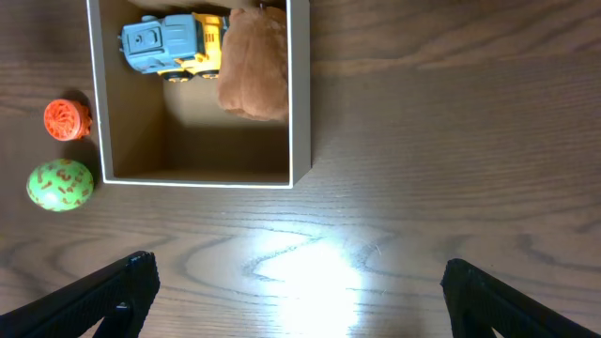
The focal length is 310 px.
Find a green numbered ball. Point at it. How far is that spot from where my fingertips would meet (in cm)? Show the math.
Where the fingertips would meet: pixel (297, 279), depth ≈ 9.5 cm
Green numbered ball: pixel (61, 181), depth ≈ 36.6 cm
Forward = object depth - fingertip depth = 36.6 - 9.5 = 27.1 cm
Right of the fingertips ≈ -28.7 cm
Down from the fingertips ≈ -1.8 cm
Distance = sqrt(forward^2 + right^2 + down^2) = sqrt(27.1^2 + (-28.7)^2 + (-1.8)^2) = 39.5 cm
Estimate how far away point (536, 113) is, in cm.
30.3
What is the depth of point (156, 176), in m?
0.32
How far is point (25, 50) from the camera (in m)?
0.40
